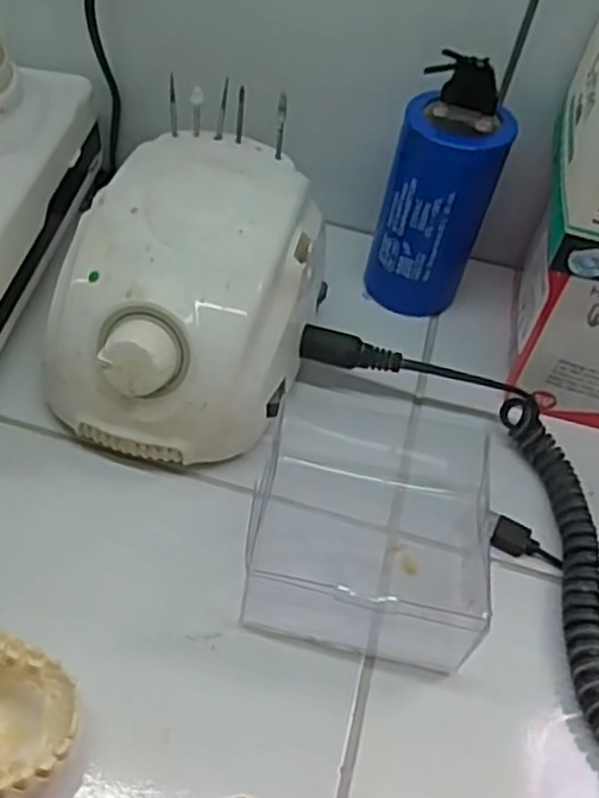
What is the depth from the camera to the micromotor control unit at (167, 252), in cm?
34.6
